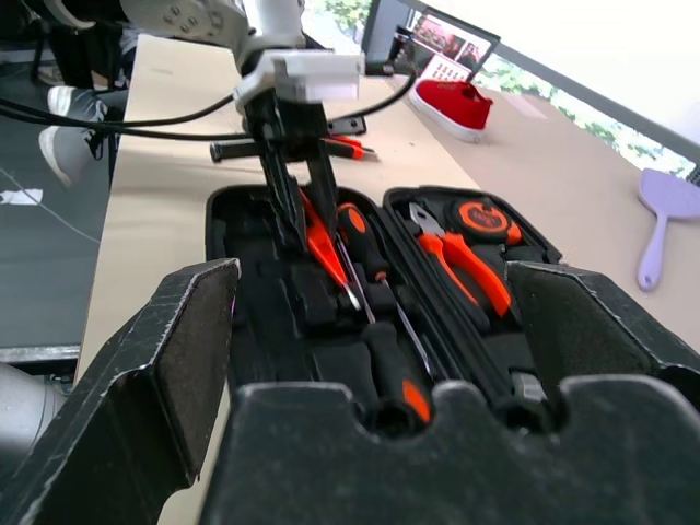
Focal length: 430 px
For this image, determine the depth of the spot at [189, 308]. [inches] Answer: 2.7
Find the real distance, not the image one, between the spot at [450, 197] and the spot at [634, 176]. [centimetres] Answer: 44.2
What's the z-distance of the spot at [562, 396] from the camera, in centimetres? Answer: 5.1
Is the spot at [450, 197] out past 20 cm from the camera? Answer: yes
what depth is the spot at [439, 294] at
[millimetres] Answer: 292
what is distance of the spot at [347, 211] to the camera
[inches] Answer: 13.7
